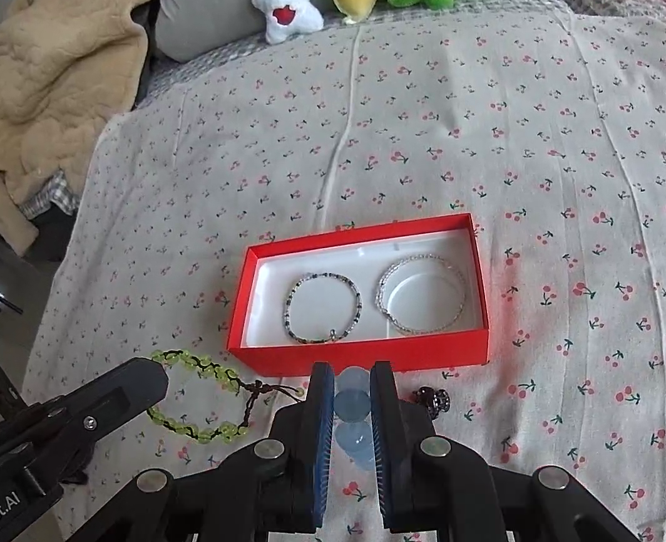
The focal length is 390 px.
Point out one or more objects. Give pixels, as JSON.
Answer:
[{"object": "red box", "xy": [365, 354]}, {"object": "blue bracelet", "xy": [351, 407]}]

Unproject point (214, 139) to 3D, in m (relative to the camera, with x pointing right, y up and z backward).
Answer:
(-0.179, 0.196, -0.533)

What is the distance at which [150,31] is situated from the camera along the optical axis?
0.783 meters

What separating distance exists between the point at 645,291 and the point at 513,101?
256 millimetres

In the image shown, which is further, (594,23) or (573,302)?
(594,23)

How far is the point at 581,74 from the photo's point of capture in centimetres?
34.0

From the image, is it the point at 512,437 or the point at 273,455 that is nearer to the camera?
the point at 273,455

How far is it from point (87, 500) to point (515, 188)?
1.796 feet

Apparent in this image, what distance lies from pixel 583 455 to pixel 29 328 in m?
1.774

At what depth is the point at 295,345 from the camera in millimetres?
251

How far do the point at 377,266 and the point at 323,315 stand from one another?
0.180 feet

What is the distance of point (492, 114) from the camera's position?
0.371m

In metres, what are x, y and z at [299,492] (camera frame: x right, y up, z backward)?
(-0.007, -0.044, -0.068)

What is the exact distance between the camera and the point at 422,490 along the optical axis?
0.221ft

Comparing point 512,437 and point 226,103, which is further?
point 226,103

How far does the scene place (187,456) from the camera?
0.291 m

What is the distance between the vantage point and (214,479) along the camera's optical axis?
0.068 meters

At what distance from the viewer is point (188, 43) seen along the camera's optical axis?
2.553ft
